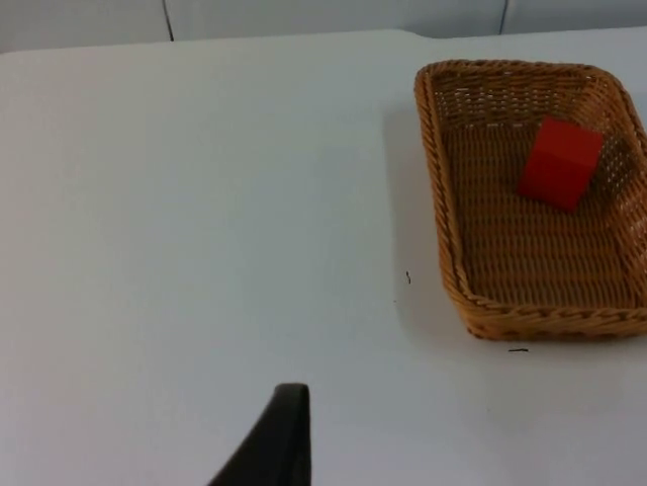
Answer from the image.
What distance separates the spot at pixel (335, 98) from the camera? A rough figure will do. I'd estimate 66 cm.
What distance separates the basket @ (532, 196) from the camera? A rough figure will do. I'd estimate 53 cm.
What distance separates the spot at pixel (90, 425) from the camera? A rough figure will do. I'd estimate 42 cm.
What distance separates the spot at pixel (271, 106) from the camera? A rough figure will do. I'd estimate 65 cm.
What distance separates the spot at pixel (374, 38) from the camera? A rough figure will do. I'd estimate 73 cm.
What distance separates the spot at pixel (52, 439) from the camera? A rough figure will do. I'd estimate 42 cm.
